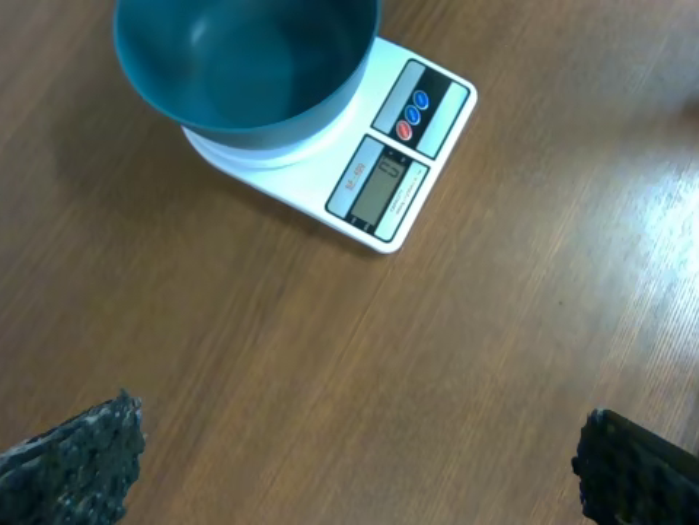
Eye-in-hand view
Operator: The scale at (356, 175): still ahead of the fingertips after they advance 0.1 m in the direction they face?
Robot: yes
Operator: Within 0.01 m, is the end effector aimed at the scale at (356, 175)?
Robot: no
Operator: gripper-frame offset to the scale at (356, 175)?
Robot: left: 0.009 m, then down: 0.025 m, then forward: 0.276 m
